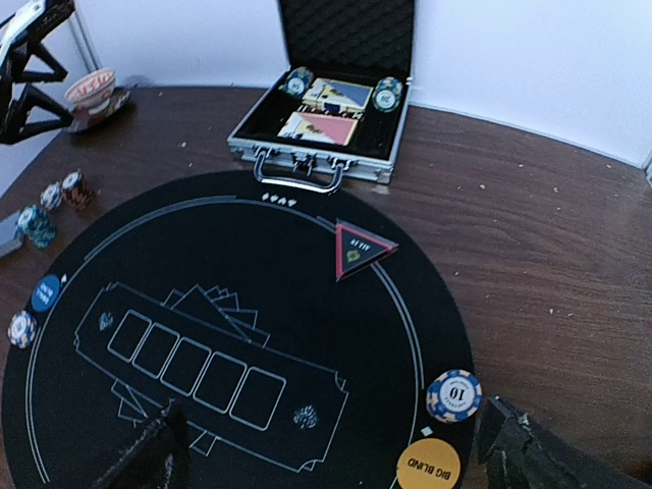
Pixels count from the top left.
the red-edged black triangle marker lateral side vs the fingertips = right
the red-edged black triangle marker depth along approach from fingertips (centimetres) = 24.1
